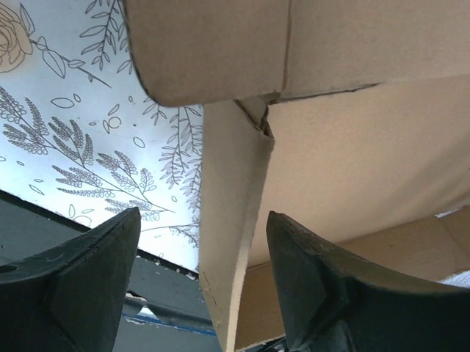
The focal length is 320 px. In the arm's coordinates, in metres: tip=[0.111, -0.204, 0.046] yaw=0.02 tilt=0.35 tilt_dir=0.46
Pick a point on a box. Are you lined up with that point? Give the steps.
Box: at (374, 80)
Where the gripper would land: (179, 168)
Gap right in the picture ≈ 0.055 m
Gap up in the picture ≈ 0.069 m
Picture right, in the arm's axes = (cos(yaw), sin(yaw)) = (cos(0.02), sin(0.02)) = (1.000, 0.020)
Picture up, in the arm's axes = (-sin(yaw), cos(yaw)) = (-0.020, 1.000)
Move = gap right × picture right + gap up × picture up = 0.055 × (1.000, 0.020) + 0.069 × (-0.020, 1.000) = (0.054, 0.070) m
Goal = tip + move = (0.111, -0.204) + (0.054, 0.070) = (0.165, -0.134) m
Distance to move = √(0.054² + 0.070²) = 0.088 m
Lined up (within 0.02 m)? 0.088 ≥ 0.02, so no
